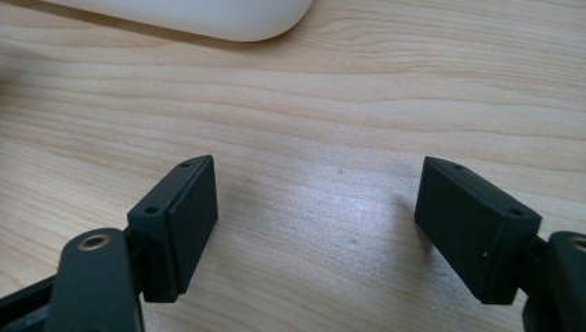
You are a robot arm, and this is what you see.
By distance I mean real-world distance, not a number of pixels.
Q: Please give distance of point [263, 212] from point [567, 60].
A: 15.7 cm
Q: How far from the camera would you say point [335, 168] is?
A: 11.2 cm
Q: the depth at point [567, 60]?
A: 13.9 cm
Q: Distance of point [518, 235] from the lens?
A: 6.0 cm
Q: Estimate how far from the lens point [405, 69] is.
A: 13.6 cm
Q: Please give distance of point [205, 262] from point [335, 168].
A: 5.5 cm
